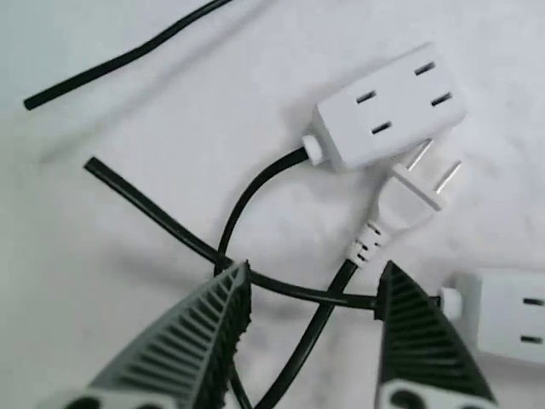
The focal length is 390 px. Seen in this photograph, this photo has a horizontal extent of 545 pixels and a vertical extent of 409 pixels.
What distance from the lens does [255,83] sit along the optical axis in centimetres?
15.9

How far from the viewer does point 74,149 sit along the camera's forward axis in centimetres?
16.6

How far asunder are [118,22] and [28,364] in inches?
5.95

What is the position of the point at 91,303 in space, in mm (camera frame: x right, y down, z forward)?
(-70, 42, 158)

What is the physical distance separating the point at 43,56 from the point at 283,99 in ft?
0.370

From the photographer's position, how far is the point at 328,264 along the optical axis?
5.68 inches

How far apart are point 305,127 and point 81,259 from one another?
0.106 metres

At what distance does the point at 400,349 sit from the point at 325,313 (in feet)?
0.151

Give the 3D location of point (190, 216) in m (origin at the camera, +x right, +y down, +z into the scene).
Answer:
(-0.030, 0.007, 0.159)

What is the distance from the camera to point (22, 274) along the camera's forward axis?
0.533 feet

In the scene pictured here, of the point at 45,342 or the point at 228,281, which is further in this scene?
the point at 45,342

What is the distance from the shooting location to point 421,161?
144 mm

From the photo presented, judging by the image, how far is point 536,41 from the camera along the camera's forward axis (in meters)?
0.142

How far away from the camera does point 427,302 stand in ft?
0.355

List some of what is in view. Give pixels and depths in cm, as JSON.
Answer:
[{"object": "white outlet block", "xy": [387, 106], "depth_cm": 12.5}, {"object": "loose white two-prong plug", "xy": [413, 192], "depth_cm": 13.4}]

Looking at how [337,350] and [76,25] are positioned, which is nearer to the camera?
[337,350]

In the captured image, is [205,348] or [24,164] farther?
[24,164]

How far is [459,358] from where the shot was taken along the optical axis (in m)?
0.088
